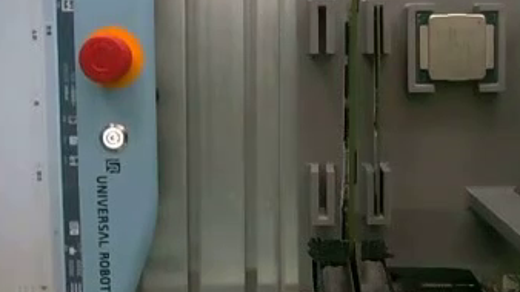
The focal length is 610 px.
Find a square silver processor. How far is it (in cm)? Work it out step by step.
Position in the image: (456, 40)
Opposite edges: (420, 47), (494, 47)
Span in the image = 494 - 420 = 74 px
Physical span ~ 4.9 cm
Distance = focal length * physical span / span in the image = 610 * 4.9 / 74 = 40.4 cm
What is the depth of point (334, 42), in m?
0.407
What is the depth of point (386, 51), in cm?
38.7
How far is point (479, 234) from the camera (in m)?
0.416
